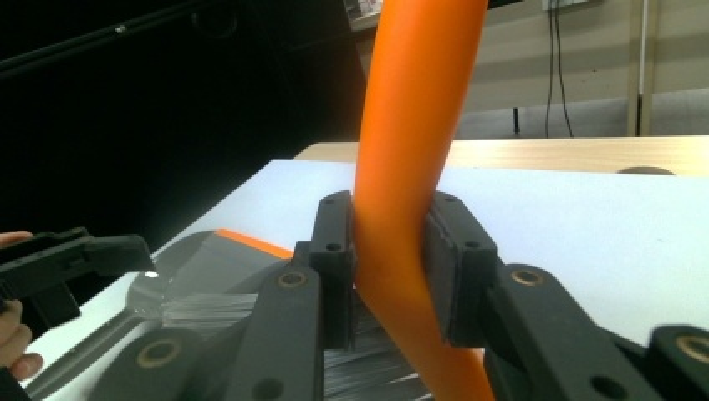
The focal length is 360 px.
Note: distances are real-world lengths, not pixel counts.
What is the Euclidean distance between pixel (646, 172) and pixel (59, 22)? Approx. 1359 mm.
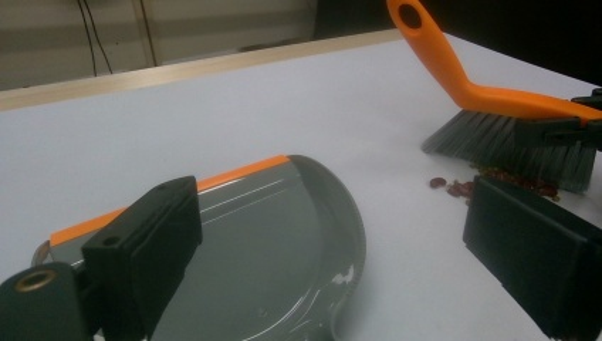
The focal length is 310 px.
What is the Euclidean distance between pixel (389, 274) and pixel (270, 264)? Approx. 77 mm.
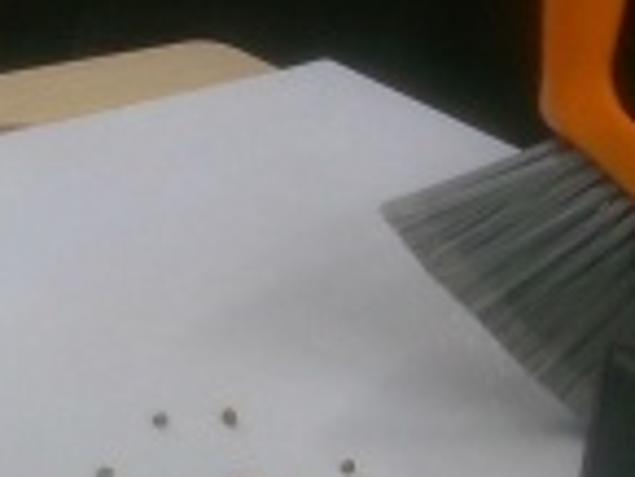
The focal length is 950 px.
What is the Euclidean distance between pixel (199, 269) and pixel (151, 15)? Approx. 1165 mm.
